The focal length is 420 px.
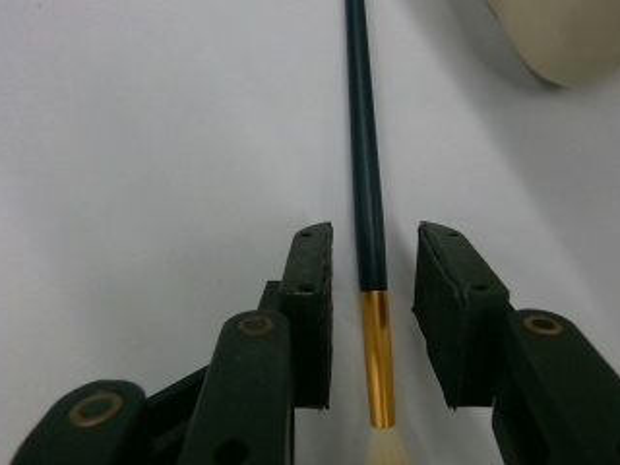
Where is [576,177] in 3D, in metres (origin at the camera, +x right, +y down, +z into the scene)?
(0.079, -0.016, 0.118)

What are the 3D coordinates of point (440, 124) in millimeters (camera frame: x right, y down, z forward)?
(39, -32, 121)

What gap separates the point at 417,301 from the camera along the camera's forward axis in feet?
0.298

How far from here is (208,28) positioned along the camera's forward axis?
12.7 centimetres

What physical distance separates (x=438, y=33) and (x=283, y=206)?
0.232 ft

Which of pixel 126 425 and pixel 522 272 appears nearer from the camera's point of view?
pixel 126 425

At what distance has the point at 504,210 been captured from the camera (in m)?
0.118

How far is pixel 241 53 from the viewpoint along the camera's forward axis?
12.5cm

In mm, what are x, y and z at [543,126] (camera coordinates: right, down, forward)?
(70, -32, 121)

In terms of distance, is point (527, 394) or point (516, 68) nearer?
point (527, 394)

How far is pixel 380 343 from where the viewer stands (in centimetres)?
9.5

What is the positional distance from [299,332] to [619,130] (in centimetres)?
11.7

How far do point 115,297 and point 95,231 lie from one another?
1.9 centimetres

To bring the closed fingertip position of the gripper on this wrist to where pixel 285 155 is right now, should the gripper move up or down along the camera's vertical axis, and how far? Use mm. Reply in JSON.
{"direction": "up", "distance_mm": 28}

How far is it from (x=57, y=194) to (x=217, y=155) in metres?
0.045

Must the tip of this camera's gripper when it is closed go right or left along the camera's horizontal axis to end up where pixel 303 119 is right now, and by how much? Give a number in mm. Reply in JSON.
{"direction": "left", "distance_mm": 19}

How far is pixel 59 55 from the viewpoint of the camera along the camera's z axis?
4.97 inches

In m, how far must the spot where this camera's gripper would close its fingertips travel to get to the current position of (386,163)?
0.028

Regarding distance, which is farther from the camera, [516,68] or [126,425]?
[516,68]

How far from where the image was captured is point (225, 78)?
0.124 metres

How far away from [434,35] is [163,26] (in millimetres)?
81

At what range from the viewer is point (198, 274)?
0.117 meters

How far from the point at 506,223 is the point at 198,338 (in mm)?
91

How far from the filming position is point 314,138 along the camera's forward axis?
4.78 inches

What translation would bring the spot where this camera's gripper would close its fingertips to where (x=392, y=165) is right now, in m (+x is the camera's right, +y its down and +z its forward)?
(0.007, -0.026, 0.009)
